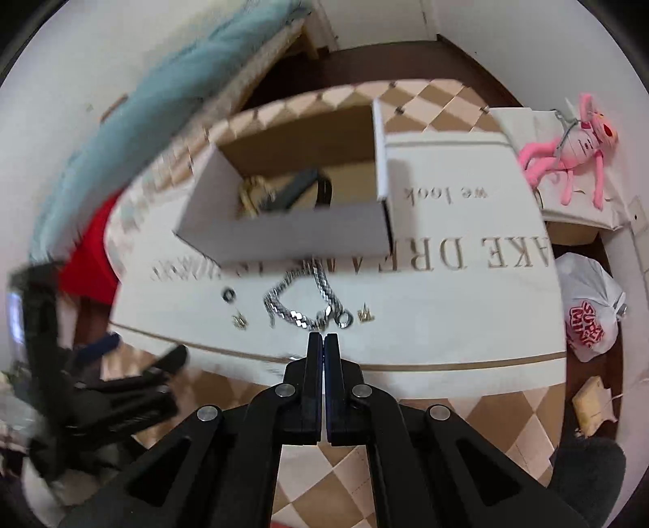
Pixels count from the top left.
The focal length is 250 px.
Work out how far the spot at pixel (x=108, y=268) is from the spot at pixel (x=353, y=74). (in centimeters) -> 159.6 centimeters
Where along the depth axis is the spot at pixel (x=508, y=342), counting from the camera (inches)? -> 5.5 inches
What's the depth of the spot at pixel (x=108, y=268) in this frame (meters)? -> 0.360 meters
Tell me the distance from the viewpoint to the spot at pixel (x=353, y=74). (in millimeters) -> 1171 millimeters
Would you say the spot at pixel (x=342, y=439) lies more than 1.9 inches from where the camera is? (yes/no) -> Yes
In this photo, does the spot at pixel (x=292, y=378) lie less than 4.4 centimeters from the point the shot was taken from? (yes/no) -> No
